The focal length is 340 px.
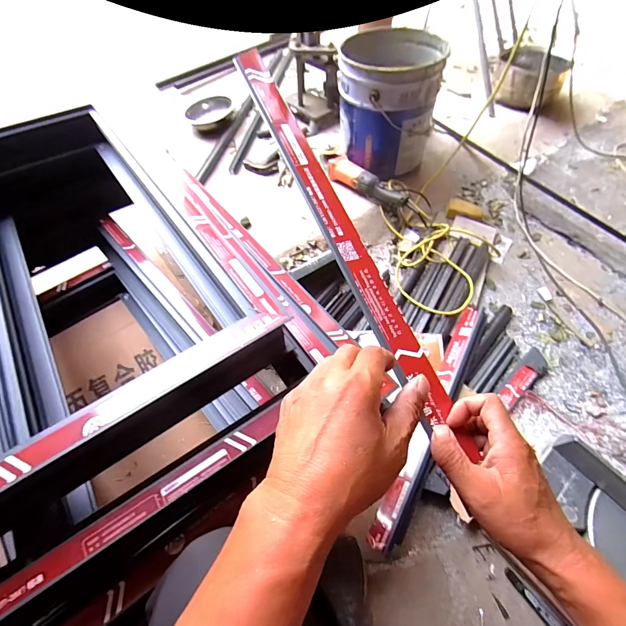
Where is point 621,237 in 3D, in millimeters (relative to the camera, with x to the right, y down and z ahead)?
(934, -230, 1044)

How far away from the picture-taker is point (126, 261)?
0.740m

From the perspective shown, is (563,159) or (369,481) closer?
(369,481)

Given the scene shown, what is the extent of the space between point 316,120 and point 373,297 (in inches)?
43.46

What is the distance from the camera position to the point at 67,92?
1.457 metres

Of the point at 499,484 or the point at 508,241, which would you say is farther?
the point at 508,241

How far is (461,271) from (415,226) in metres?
0.216

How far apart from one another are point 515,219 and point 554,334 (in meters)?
0.408

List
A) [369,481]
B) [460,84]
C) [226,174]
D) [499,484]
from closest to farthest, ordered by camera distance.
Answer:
[369,481] < [499,484] < [226,174] < [460,84]

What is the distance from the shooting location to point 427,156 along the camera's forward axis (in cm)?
117.5

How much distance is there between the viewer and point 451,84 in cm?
149.0

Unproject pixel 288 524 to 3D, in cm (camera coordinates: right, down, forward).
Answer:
(-1.5, 12.8, 20.9)

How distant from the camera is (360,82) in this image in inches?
34.72

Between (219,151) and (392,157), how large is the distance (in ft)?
1.973

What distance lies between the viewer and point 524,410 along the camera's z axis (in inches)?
30.79

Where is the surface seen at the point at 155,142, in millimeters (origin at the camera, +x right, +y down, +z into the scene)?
(-572, -620, 1250)

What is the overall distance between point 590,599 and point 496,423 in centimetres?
12.8

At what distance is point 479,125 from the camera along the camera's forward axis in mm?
1354

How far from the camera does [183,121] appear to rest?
51.65 inches

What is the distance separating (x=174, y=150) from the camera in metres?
1.211

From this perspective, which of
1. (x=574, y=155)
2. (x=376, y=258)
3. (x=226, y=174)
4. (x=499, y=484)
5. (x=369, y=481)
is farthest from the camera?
(x=574, y=155)

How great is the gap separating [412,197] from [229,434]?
0.919 meters

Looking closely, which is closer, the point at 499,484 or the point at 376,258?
the point at 499,484
